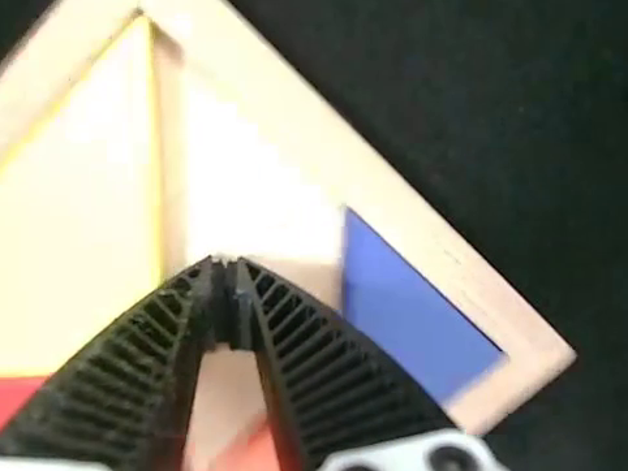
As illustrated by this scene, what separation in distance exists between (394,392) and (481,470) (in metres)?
0.018

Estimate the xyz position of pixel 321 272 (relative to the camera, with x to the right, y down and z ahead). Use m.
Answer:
(0.001, 0.008, 0.127)

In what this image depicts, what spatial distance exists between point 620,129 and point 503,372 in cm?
5.8

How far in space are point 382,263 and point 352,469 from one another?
54mm

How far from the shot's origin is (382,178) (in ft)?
0.391

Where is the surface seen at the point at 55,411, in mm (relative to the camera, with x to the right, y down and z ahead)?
(-38, 26, 87)

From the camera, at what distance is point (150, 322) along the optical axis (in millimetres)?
105

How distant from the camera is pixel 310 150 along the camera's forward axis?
0.115m

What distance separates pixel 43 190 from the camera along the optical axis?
0.111 metres

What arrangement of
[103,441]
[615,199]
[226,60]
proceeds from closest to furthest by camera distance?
1. [103,441]
2. [226,60]
3. [615,199]

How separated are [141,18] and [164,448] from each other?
0.073m

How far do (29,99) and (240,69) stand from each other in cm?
3.9

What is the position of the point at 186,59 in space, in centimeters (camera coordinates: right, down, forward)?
(-2.4, -3.3, 10.7)

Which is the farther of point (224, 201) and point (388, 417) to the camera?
point (224, 201)

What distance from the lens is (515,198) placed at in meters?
0.128

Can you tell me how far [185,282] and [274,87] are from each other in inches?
1.68

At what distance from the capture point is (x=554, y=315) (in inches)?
5.49

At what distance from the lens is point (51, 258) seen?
0.116 m

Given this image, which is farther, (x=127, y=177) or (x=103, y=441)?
(x=127, y=177)

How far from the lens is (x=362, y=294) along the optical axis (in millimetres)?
129

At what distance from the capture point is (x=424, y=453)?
82 mm

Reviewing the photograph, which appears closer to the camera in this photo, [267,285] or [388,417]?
[388,417]

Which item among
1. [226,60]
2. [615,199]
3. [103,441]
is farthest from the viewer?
[615,199]
